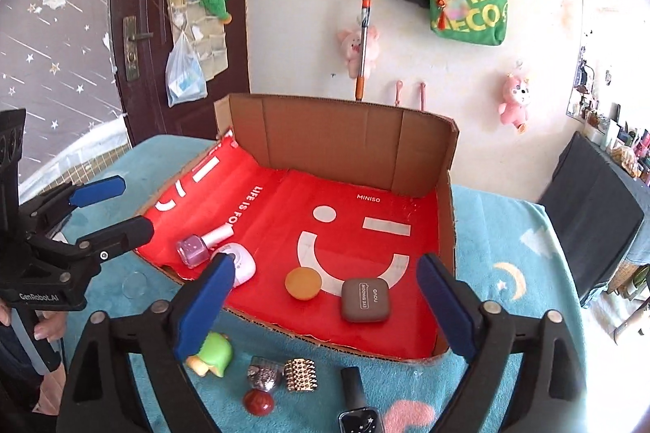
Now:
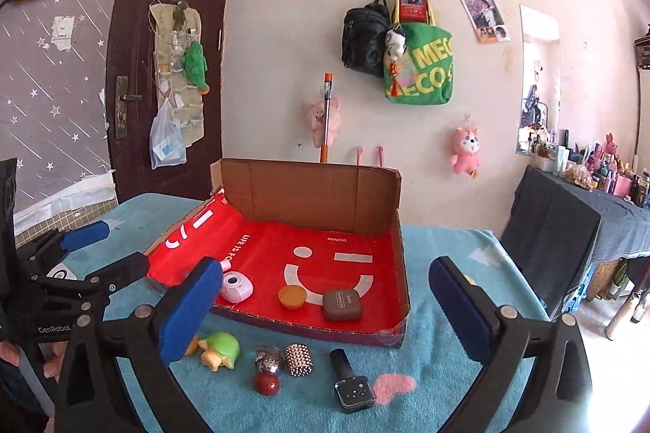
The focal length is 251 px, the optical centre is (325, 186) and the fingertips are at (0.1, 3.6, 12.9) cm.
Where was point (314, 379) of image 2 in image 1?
[317, 397]
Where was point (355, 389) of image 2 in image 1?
[362, 424]
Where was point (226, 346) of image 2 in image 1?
[214, 353]
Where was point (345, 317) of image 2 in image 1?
[367, 320]
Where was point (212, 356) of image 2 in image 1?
[197, 363]
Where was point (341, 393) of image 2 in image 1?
[345, 427]
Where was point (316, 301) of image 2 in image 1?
[333, 288]
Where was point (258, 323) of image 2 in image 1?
[257, 322]
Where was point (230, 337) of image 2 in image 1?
[220, 339]
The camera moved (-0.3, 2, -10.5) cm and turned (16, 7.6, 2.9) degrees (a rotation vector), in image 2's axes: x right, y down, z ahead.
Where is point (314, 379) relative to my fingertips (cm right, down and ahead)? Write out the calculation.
Same point in image 1: (317, 397)
Lens distortion: too large to triangulate
Estimated depth ≈ 20.6 cm
Right of the camera ≈ -1.1 cm
Down from the camera ≈ 20.1 cm
Offset = (right, down, depth) - fingertips = (-1.1, 20.1, 20.6) - (0.1, 3.6, 12.9) = (-1.2, 16.5, 7.7) cm
Between the fingers? no
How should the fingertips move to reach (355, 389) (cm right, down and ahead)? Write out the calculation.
Same point in image 1: (362, 424)
Lens distortion: too large to triangulate
Estimated depth ≈ 18.0 cm
Right of the camera ≈ 2.9 cm
Down from the camera ≈ 19.2 cm
Offset = (right, down, depth) - fingertips = (2.9, 19.2, 18.0) - (0.1, 3.6, 12.9) = (2.8, 15.6, 5.1) cm
Between the fingers? no
